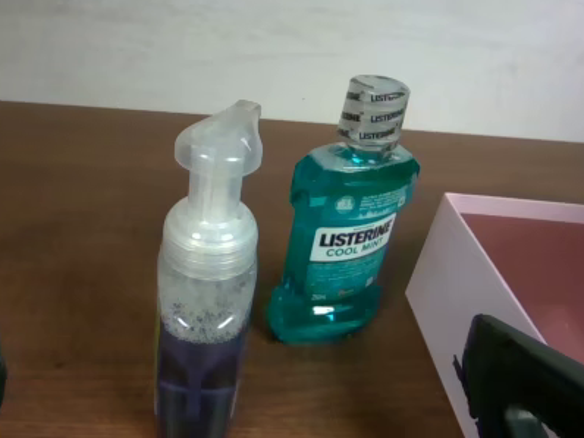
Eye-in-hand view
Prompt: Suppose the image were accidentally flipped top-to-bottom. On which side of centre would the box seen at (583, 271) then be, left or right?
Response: right

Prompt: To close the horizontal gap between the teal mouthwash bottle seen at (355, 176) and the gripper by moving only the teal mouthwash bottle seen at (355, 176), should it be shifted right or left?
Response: left

